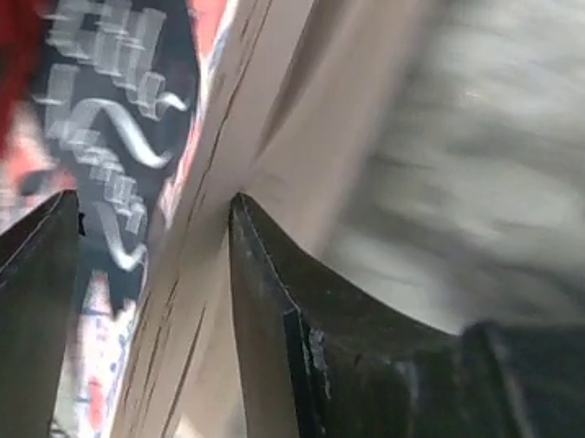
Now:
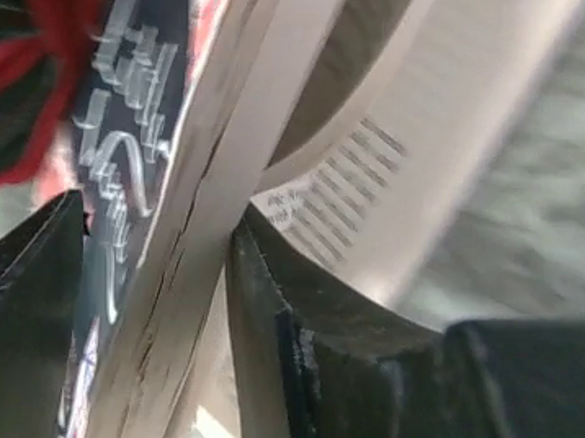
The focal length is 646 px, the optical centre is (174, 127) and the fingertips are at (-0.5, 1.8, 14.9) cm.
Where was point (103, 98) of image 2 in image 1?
[70, 72]
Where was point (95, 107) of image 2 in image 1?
[58, 81]
